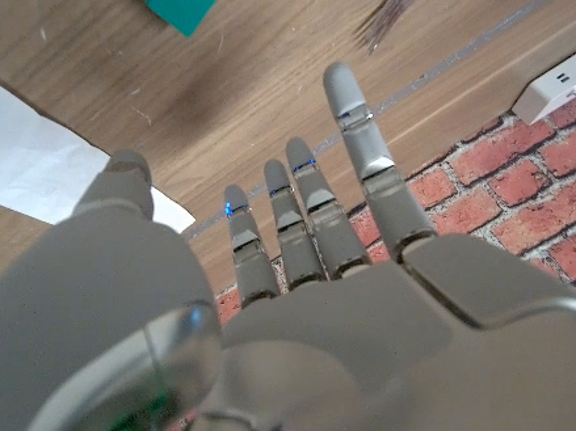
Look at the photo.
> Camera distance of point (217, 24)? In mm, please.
It's roughly 183 millimetres from the lens.
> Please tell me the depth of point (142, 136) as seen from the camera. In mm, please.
Approximately 220 millimetres.
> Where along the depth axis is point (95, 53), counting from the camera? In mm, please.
About 162 millimetres from the camera.
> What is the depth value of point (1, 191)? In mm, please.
I'd say 196 millimetres.
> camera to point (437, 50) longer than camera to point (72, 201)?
Yes.
